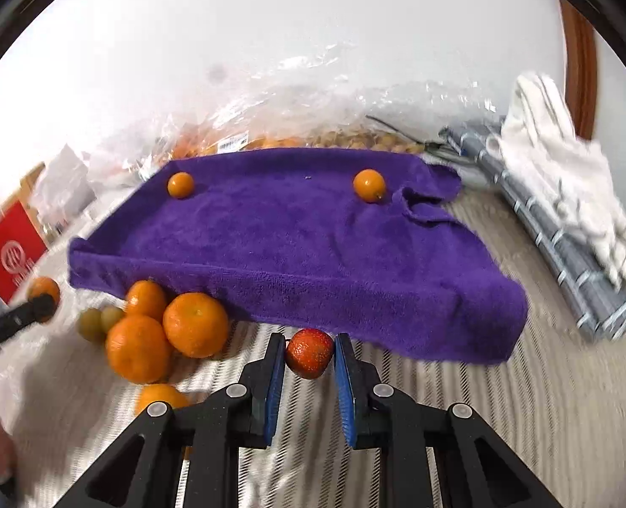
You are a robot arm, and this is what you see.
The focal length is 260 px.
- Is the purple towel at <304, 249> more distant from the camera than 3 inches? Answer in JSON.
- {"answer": true}
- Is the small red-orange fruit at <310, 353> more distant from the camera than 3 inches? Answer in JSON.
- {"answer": true}
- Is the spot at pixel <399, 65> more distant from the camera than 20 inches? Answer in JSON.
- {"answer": false}
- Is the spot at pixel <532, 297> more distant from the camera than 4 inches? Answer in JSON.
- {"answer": true}
